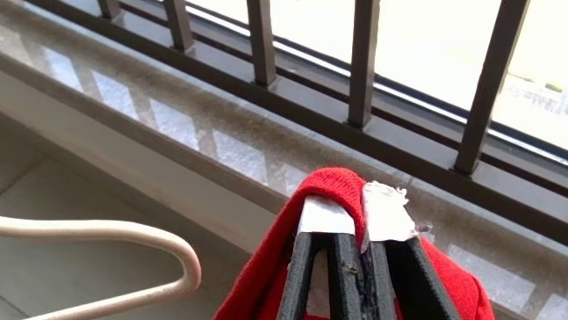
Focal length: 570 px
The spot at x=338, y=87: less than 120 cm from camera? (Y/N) Y.
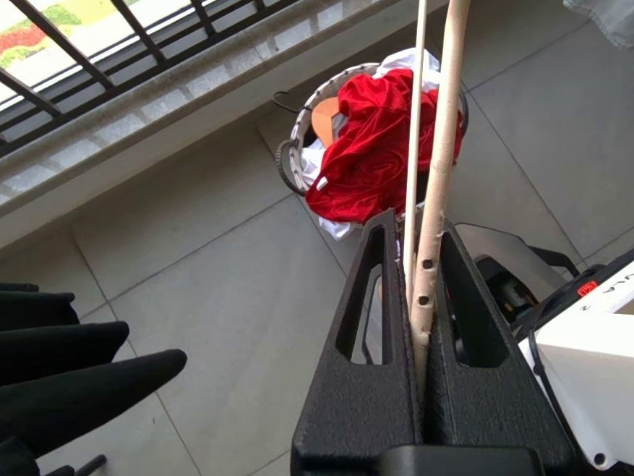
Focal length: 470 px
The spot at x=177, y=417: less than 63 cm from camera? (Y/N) N.
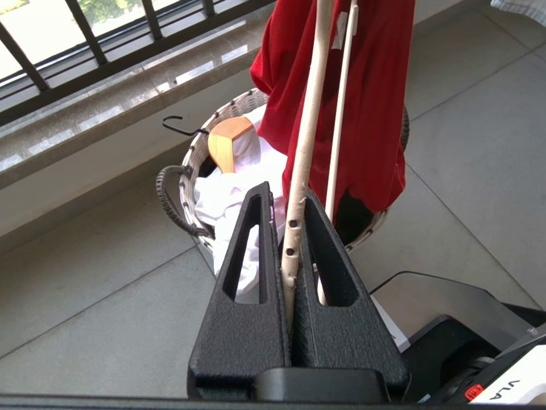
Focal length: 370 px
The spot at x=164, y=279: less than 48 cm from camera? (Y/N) N.
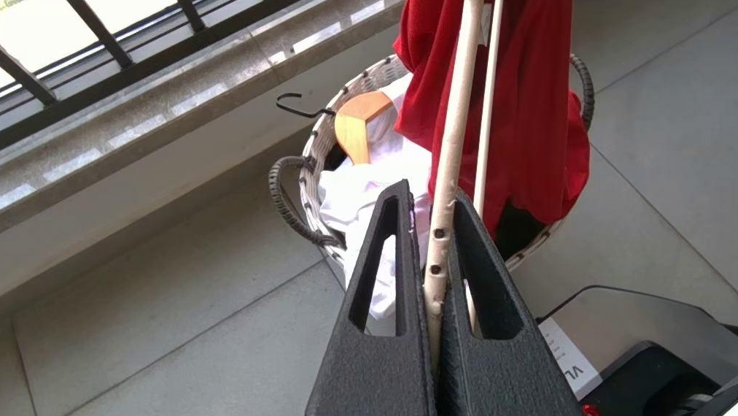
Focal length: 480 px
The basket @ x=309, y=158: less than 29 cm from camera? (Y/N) N.
